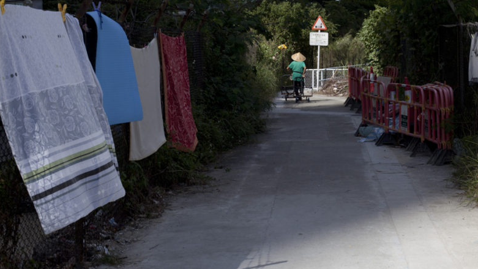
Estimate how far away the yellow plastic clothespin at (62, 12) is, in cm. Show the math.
Opposite edges: (66, 3), (64, 22)
Actual size: about 14.0 cm
Apparent size = sqrt((66 - 64)^2 + (22 - 3)^2) = 19 px
Focal length: about 630 px
Depth = focal length * actual size / apparent size = 630 * 14.0 / 19 = 464.2 cm
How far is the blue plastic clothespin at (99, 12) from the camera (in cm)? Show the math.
Opposite edges: (98, 1), (101, 27)
Actual size: about 24.0 cm
Apparent size = sqrt((101 - 98)^2 + (27 - 1)^2) = 26 px
Depth = focal length * actual size / apparent size = 630 * 24.0 / 26 = 581.5 cm
